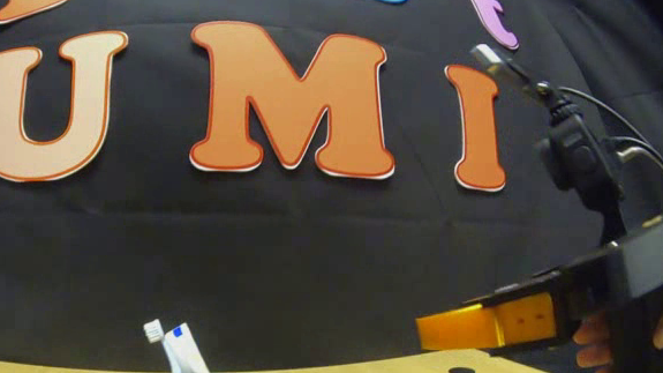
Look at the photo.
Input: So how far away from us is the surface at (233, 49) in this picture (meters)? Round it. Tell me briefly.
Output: From where the picture was taken, the surface at (233, 49) is about 0.66 meters away.
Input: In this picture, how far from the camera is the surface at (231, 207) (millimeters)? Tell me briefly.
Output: From the lens, the surface at (231, 207) is about 629 millimeters away.
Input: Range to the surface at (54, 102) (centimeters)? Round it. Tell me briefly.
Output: Seen from the camera, the surface at (54, 102) lies at a depth of 52 centimeters.
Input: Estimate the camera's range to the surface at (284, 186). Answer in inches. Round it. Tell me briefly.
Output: The surface at (284, 186) is at a depth of 26 inches.
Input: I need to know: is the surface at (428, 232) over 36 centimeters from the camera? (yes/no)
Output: yes
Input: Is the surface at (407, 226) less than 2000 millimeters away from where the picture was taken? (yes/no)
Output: yes
